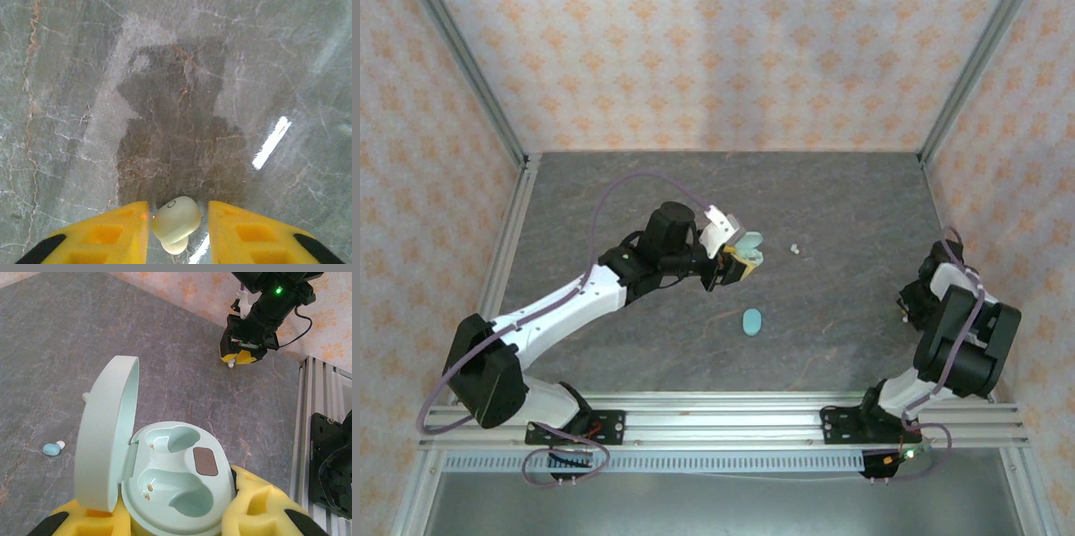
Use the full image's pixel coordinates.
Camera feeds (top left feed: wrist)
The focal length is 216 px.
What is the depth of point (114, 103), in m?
0.09
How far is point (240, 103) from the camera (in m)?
0.08
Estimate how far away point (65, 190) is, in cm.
9.7
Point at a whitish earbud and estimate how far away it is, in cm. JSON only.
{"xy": [175, 219], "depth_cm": 8.6}
